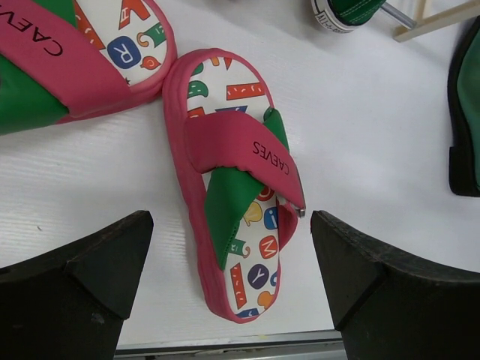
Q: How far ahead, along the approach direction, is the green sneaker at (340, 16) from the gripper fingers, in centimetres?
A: approx. 20.8cm
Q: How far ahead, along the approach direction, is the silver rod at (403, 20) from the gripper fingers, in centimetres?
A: approx. 28.4cm
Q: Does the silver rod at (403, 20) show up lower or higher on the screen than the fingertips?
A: higher
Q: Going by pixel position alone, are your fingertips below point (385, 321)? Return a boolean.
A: false
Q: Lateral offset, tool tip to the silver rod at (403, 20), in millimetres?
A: right 198mm
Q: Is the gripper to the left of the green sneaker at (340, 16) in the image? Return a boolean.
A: true
